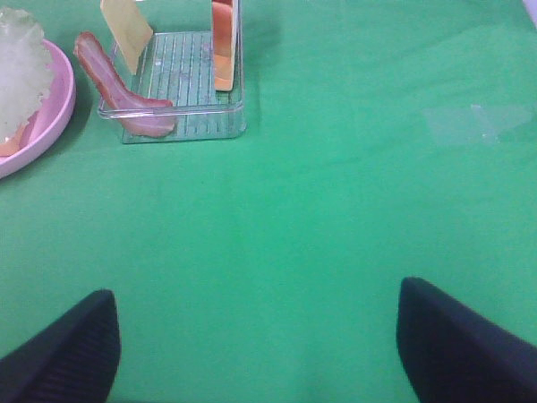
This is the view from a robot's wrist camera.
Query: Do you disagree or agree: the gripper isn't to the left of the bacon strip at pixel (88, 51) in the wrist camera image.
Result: Agree
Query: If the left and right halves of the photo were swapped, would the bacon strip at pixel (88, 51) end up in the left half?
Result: No
